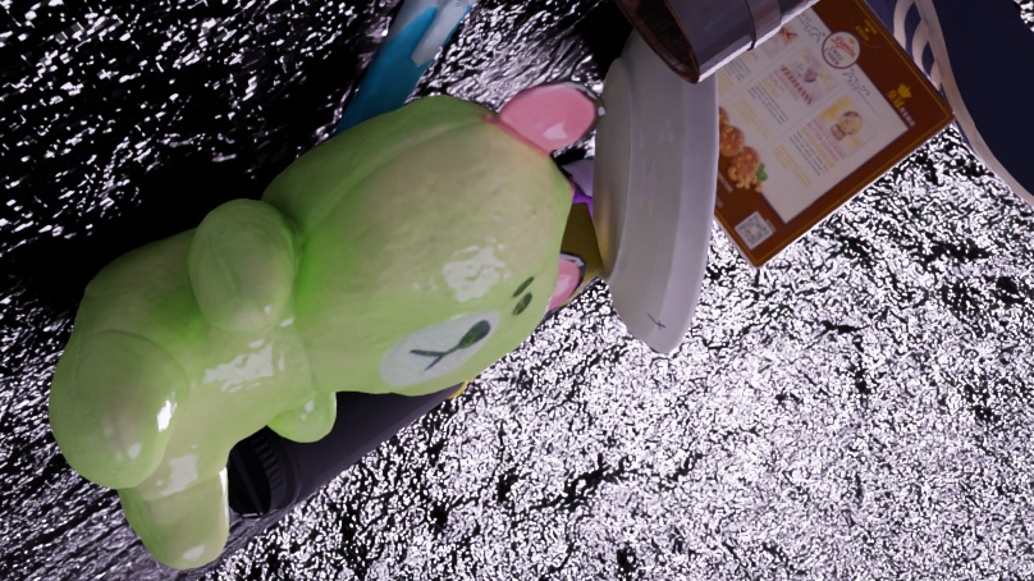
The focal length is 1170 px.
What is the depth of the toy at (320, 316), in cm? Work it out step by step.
Edge pixels: (74, 470), (597, 105)
Physical size: about 22.5 cm
Size in pixels = sqrt((597 - 74)^2 + (470 - 105)^2) = 638 px
Depth = focal length * physical size / size in pixels = 1170 * 22.5 / 638 = 41.3 cm
